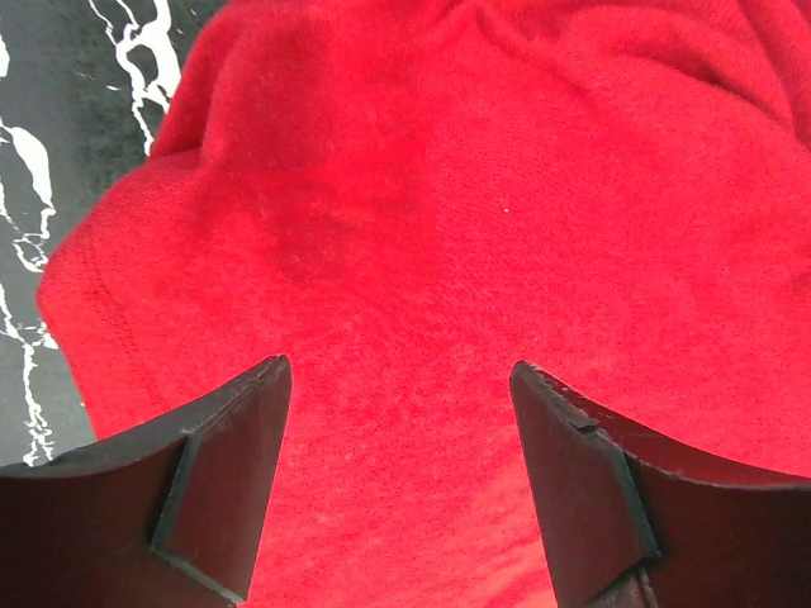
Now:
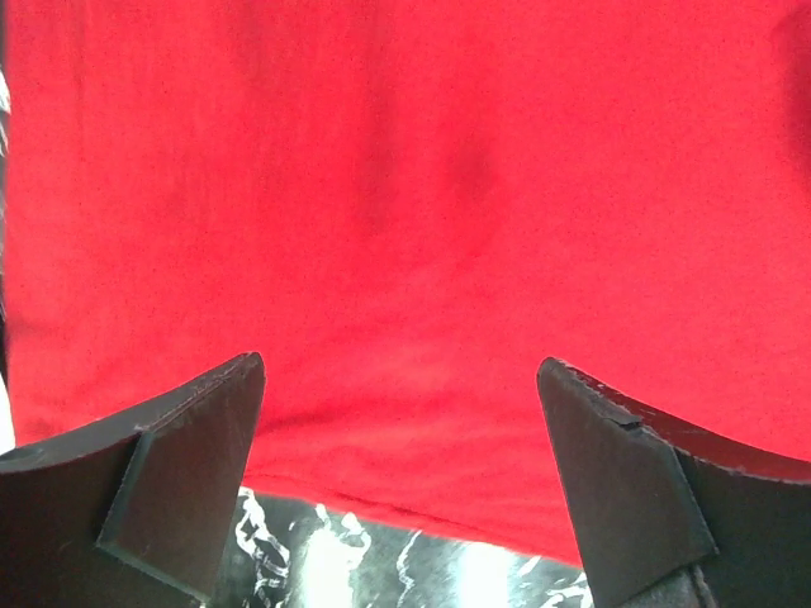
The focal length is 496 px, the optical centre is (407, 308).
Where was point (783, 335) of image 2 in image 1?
[654, 330]
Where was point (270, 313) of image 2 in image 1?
[107, 386]
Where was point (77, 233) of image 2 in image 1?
out of view
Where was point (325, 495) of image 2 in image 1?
hidden
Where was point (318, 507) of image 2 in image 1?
hidden
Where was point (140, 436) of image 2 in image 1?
on the gripper
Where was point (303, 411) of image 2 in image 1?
hidden
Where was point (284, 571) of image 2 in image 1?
out of view
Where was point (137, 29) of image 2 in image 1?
out of view
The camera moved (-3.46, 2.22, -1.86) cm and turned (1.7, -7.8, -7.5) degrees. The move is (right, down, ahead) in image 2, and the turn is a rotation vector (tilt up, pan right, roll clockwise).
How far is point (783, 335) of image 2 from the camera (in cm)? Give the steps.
In image 1: (654, 330)
Lens distortion: small
With the camera's turn undone = (654, 330) rotated by (-1.7, 7.8, 7.5) degrees = (739, 387)
Shift in y = 387 - 335 = 52 px
Pixels from centre = 387 - 308 = 79 px
Depth = (focal length * move down - pixels from centre * move ahead) / shift = (496 * 2.22 - 79 * (-1.86)) / 52 = (1101.12 - (-146.94)) / 52 = 1248.06 / 52 = 24.0 cm
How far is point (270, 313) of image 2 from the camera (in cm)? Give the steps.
In image 1: (107, 386)
Lens distortion: small
With the camera's turn undone = (107, 386) rotated by (-1.7, 7.8, 7.5) degrees = (184, 362)
Shift in x = 184 - 270 = -86 px
Pixels from centre = 184 - 407 = -223 px
Depth = (focal length * move right - pixels from centre * move ahead) / shift = (496 * (-3.46) - (-223) * (-1.86)) / (-86) = (-1716.16 - 414.78) / (-86) = -2130.94 / (-86) = 24.8 cm
